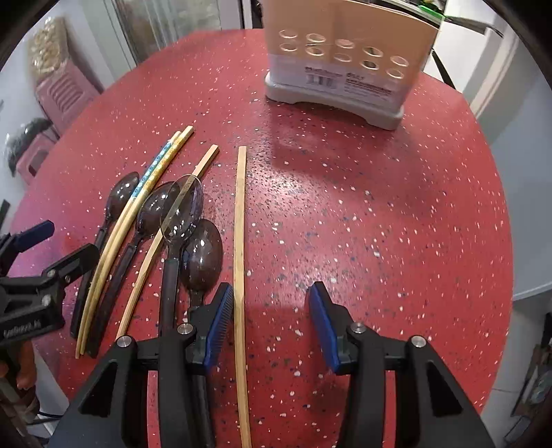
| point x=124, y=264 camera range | 13.1 centimeters |
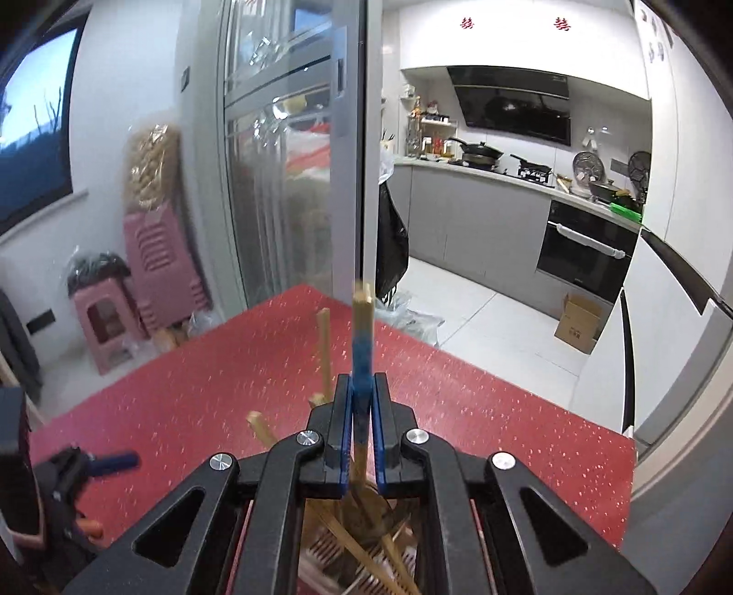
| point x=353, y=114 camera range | 37.2 centimeters |
